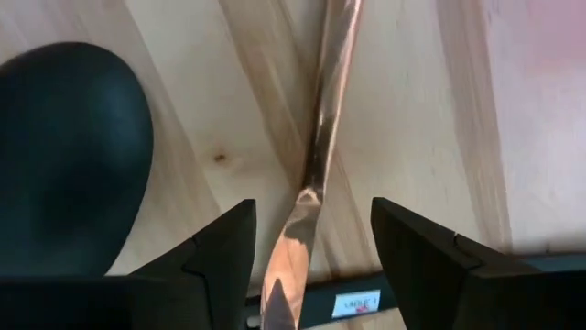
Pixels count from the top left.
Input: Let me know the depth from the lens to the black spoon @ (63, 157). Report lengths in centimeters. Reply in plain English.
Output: The black spoon @ (63, 157) sits 9.7 centimeters from the camera.
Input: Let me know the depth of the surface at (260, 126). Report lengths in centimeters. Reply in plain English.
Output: The surface at (260, 126) sits 12.0 centimeters from the camera.
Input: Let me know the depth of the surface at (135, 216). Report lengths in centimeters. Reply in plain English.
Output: The surface at (135, 216) sits 11.9 centimeters from the camera.
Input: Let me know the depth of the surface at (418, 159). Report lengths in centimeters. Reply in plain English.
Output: The surface at (418, 159) sits 12.9 centimeters from the camera.
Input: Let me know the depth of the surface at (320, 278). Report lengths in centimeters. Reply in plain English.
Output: The surface at (320, 278) sits 14.1 centimeters from the camera.
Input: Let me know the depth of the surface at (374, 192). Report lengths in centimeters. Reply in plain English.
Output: The surface at (374, 192) sits 13.2 centimeters from the camera.
